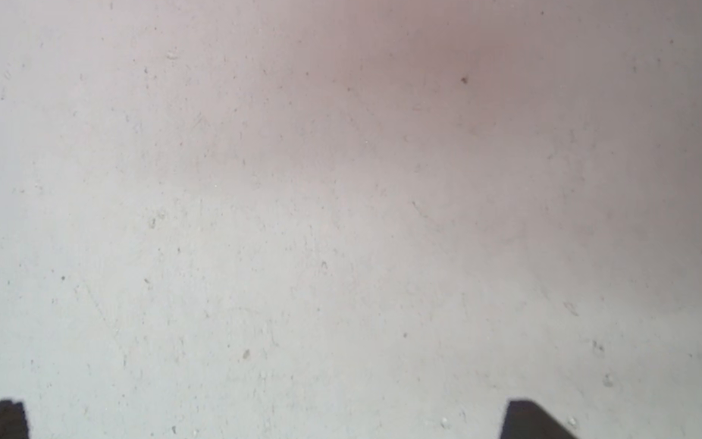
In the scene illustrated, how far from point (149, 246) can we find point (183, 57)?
0.253 ft

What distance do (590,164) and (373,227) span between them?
0.229 feet

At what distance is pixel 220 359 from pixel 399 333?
0.230ft

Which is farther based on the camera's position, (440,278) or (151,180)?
(151,180)

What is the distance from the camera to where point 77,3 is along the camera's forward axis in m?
0.217

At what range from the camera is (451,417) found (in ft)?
0.599

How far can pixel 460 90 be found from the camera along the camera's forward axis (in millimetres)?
179

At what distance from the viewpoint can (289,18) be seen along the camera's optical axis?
0.631 ft

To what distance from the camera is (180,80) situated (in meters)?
0.204

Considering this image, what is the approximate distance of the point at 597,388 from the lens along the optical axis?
0.173 metres

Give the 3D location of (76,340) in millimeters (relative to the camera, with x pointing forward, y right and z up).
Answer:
(218, -122, -50)

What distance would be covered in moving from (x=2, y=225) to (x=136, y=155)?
0.084 metres

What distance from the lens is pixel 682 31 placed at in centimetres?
16.4

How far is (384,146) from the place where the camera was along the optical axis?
0.185 metres

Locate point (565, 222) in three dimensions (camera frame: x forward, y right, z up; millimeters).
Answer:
(173, 64, 1)

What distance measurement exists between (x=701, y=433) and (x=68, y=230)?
23.3 centimetres

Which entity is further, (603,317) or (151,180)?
(151,180)

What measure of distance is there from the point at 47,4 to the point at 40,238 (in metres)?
0.109

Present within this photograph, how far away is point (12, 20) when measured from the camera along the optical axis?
0.747ft

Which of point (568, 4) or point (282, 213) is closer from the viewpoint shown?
point (568, 4)

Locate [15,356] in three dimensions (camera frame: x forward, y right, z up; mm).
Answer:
(226, -157, -60)
